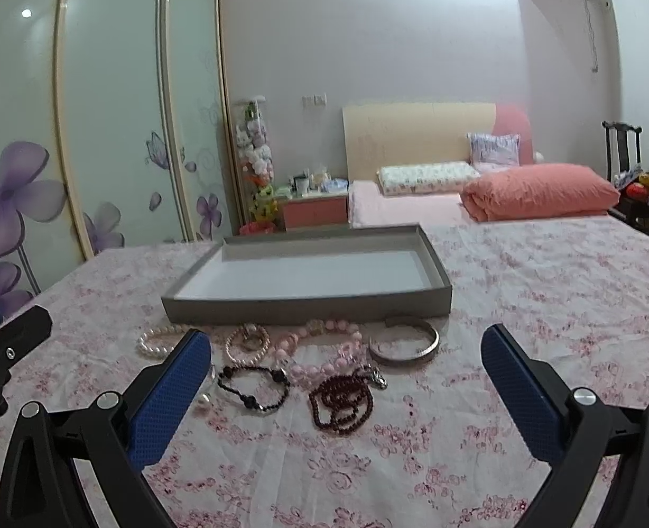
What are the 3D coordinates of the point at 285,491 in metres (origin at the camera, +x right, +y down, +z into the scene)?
(-0.027, 0.144, 0.169)

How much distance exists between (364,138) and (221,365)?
2210 millimetres

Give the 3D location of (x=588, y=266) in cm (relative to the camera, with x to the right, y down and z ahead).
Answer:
(36.6, 1.3, 34.6)

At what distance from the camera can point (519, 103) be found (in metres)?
2.030

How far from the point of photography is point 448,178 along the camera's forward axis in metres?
1.885

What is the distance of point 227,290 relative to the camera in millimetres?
429

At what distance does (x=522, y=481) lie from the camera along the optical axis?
0.140 meters

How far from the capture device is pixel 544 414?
60 mm

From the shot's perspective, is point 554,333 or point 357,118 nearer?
point 554,333

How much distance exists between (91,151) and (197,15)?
1.400 metres

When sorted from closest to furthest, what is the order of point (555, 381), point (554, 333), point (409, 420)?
point (555, 381) → point (409, 420) → point (554, 333)

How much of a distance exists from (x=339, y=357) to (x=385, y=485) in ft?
0.438

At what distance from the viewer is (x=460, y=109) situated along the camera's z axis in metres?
2.071

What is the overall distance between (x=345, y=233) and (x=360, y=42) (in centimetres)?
216.9

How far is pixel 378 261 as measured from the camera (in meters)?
0.462

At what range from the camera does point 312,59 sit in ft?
6.801

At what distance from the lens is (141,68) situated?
3.962 feet

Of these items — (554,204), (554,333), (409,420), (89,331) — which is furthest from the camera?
(554,204)

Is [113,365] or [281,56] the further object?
[281,56]

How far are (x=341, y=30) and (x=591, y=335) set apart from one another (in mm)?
2496

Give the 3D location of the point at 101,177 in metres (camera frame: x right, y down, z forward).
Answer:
(-0.904, -0.320, 1.054)

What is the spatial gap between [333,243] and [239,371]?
28.1 cm

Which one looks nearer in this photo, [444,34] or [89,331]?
[89,331]
